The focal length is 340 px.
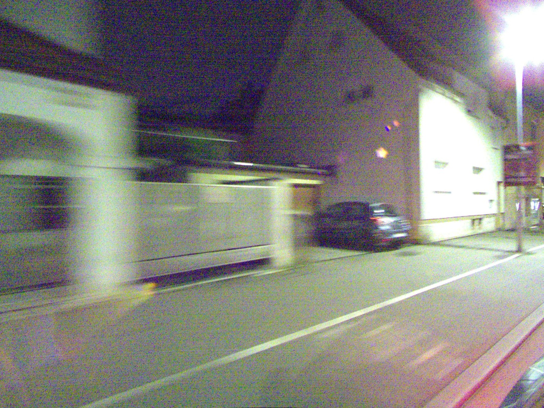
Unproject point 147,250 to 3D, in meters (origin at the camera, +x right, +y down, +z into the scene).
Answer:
(-1.97, 0.71, 5.33)

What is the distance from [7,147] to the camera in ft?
17.8

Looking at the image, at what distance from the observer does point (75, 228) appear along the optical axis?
15.7 feet

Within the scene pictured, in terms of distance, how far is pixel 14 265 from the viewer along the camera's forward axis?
14.1ft

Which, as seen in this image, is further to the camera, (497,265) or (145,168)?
(145,168)

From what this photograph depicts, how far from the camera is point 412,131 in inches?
469

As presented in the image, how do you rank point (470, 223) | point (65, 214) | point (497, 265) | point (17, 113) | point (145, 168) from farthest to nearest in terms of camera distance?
point (470, 223) > point (145, 168) > point (497, 265) > point (65, 214) > point (17, 113)

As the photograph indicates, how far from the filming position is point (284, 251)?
7497mm

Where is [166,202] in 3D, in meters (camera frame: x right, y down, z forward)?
(-1.75, -0.03, 5.57)

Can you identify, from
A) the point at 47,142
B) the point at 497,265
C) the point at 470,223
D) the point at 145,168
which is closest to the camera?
the point at 47,142

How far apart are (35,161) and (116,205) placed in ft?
6.48

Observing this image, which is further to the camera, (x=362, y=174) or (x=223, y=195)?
(x=362, y=174)

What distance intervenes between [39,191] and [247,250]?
3649mm

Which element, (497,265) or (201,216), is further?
(497,265)

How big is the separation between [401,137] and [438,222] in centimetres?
334

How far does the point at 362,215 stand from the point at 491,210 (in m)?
9.24

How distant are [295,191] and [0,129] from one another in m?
10.0

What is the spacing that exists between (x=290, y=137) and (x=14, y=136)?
40.8ft

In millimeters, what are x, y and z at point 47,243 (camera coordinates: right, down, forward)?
(-3047, 513, 4567)

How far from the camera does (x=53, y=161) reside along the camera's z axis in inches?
229

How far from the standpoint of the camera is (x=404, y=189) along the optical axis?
12192 mm

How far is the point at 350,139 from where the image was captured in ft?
45.7

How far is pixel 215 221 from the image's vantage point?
6.30m
